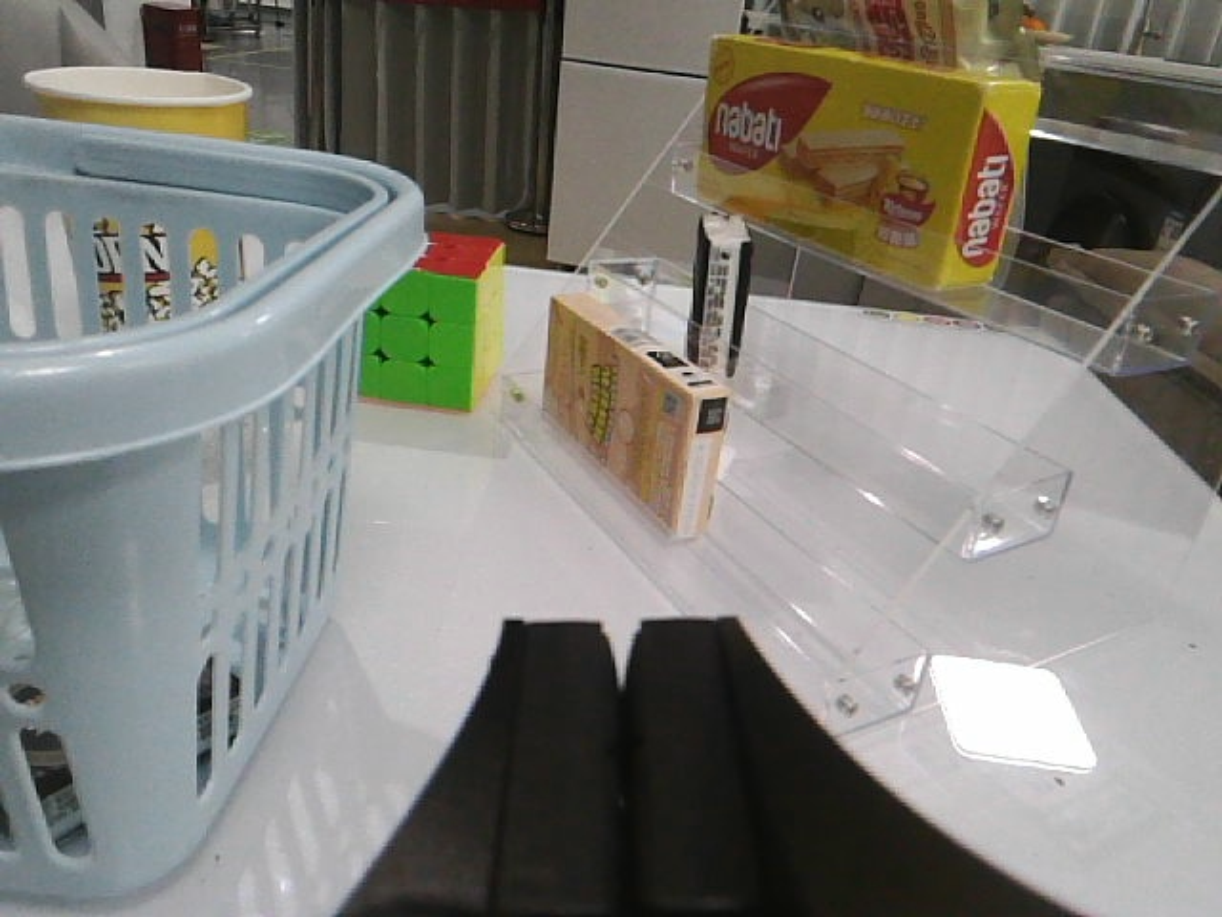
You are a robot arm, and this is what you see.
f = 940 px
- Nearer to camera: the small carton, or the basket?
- the basket
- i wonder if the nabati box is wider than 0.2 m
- no
